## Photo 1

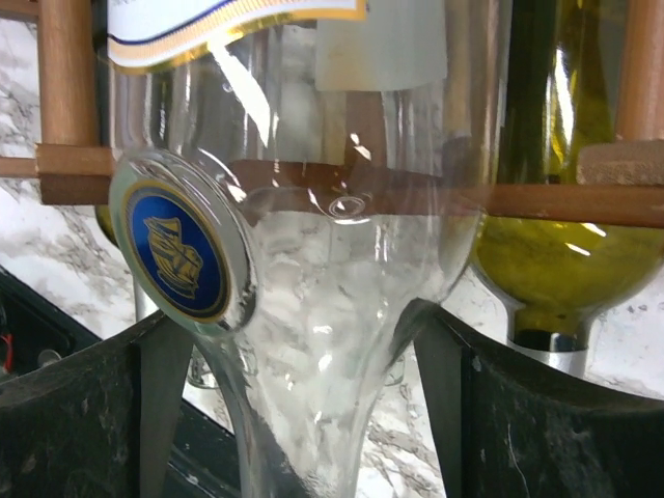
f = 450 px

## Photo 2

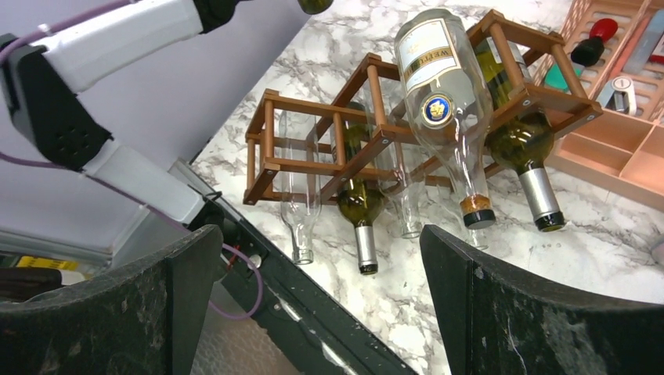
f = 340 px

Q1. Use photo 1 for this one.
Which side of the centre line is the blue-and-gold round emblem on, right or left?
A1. left

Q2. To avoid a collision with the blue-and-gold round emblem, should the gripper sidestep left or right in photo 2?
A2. left

